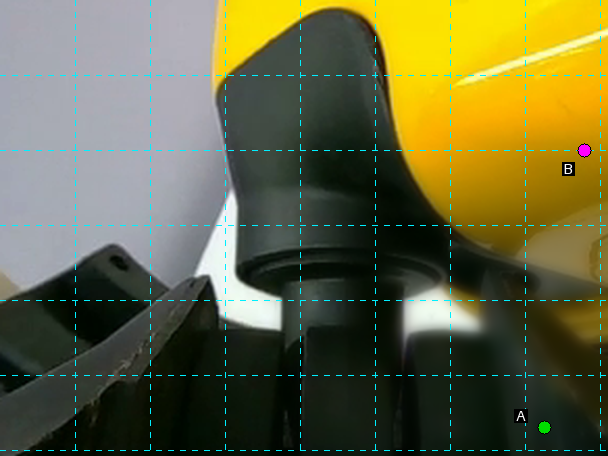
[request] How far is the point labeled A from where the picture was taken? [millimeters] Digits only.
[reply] 80
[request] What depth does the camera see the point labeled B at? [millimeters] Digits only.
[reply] 102
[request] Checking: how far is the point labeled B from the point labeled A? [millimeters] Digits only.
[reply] 39
